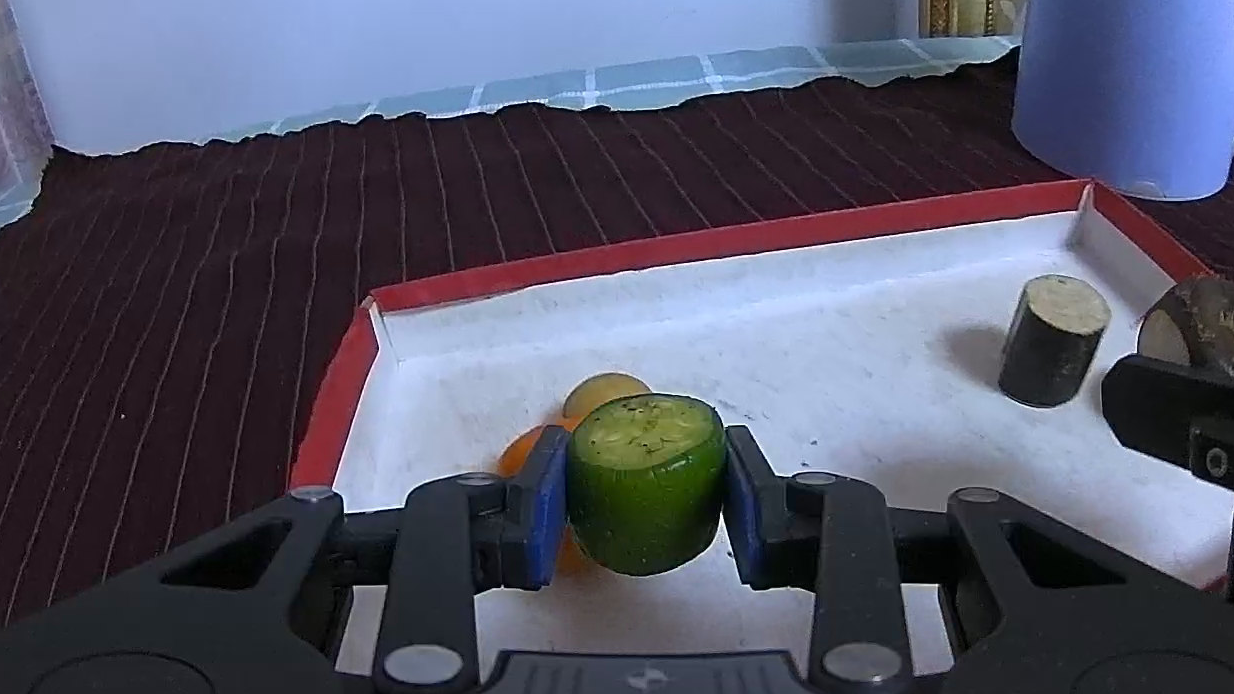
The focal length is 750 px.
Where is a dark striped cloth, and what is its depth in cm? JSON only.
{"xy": [121, 382], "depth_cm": 28.6}
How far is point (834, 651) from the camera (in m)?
0.062
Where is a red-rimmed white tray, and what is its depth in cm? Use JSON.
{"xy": [849, 337], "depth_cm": 27.2}
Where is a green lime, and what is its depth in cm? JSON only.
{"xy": [649, 454], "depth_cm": 13.1}
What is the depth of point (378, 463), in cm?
23.6
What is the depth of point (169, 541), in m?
0.210
